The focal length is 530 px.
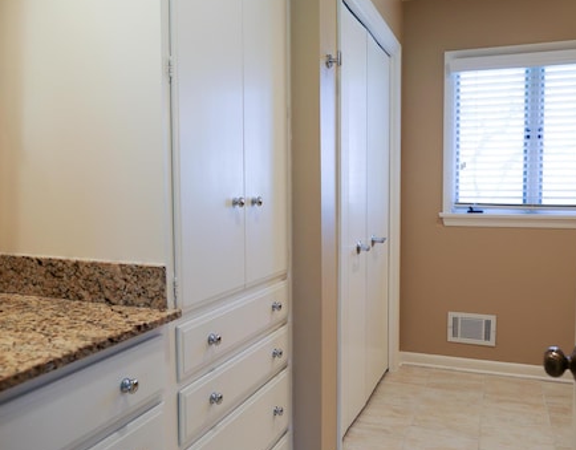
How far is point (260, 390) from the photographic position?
70.8 inches

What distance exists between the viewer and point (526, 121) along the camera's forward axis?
141 inches

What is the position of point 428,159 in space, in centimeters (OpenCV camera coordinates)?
(95, -45, 377)

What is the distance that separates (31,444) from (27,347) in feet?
0.55

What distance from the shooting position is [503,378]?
362 centimetres

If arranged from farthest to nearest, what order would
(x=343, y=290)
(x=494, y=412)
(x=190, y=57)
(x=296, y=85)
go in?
(x=494, y=412) > (x=343, y=290) > (x=296, y=85) > (x=190, y=57)

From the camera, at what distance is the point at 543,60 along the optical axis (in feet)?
11.5

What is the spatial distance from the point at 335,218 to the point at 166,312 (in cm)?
109

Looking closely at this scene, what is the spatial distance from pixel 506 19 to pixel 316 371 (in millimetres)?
2729

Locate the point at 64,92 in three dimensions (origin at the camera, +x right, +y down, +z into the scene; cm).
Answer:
(-59, -35, 135)

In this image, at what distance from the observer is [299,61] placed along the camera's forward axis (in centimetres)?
202

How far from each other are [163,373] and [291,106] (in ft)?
3.82

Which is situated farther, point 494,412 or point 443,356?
point 443,356

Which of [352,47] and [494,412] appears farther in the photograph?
[494,412]

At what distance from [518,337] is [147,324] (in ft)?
10.3

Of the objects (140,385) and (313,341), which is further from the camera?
(313,341)

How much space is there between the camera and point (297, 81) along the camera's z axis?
2025 mm

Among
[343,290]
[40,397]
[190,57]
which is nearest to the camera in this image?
[40,397]

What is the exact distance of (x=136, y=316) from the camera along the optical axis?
1.20 m

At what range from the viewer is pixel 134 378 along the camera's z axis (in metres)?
1.14

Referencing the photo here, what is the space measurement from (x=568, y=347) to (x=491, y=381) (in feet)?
1.73

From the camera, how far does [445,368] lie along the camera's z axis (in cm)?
378

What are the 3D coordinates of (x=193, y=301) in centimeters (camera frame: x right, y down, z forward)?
(-25, 20, 139)
